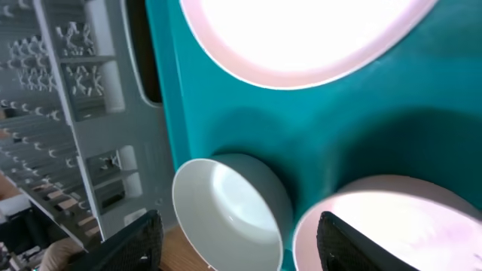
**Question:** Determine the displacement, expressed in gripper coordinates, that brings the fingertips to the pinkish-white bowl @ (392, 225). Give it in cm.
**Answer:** right 10.5 centimeters, then down 5.5 centimeters, then forward 5.5 centimeters

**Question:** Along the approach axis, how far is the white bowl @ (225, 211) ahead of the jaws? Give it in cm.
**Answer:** about 13.4 centimeters

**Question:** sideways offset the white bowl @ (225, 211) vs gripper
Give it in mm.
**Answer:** left 15 millimeters

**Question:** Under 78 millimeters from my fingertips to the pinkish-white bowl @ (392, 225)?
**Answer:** no

